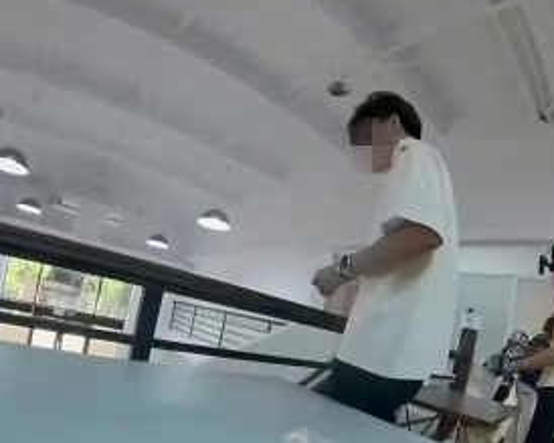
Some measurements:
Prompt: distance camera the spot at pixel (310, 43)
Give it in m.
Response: 3.20

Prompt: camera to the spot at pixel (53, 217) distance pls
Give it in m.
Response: 5.63

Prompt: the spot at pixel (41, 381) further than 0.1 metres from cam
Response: yes

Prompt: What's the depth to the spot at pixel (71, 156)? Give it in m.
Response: 4.83

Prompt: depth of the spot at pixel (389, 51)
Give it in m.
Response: 2.54

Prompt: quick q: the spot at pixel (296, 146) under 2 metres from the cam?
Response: no

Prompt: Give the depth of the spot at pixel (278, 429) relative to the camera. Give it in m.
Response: 0.44

